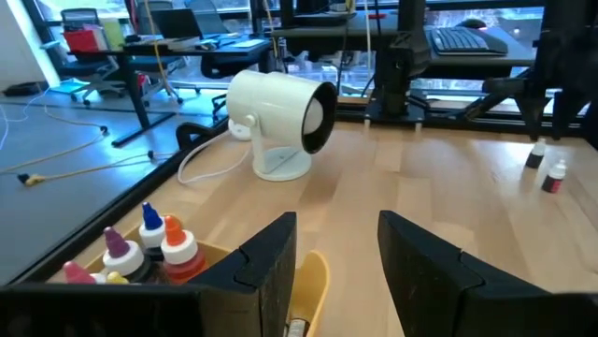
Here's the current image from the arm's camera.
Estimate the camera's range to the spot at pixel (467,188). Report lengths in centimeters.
46.6 centimeters
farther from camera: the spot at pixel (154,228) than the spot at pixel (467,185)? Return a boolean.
false
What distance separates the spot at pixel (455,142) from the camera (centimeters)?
59.2 centimeters
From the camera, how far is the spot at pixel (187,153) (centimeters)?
59.2 centimeters
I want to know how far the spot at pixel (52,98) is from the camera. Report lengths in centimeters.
398.3 centimeters
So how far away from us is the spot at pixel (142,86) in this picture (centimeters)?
368.8 centimeters
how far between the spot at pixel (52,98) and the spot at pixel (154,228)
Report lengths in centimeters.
499.7 centimeters
